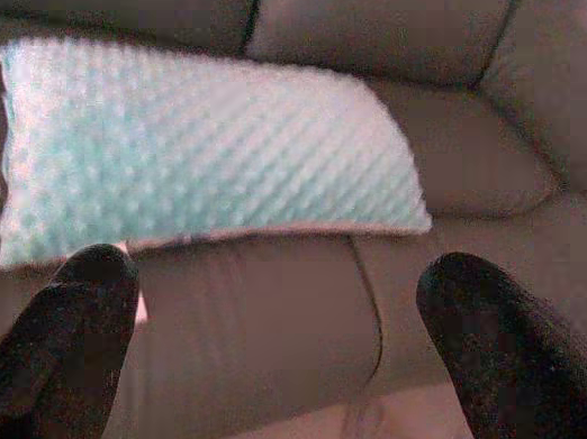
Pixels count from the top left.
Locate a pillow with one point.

[190, 143]

